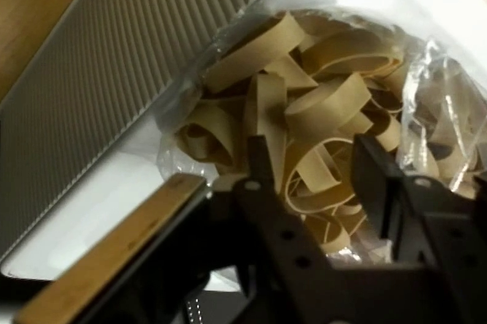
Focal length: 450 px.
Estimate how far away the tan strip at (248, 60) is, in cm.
20.5
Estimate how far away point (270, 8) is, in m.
0.206
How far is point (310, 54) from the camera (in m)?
0.205
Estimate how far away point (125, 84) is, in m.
0.264
